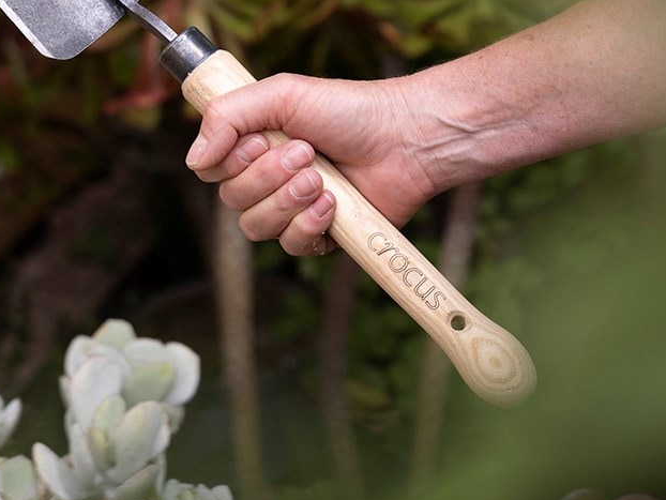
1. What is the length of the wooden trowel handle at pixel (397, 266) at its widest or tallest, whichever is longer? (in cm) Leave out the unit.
18.0
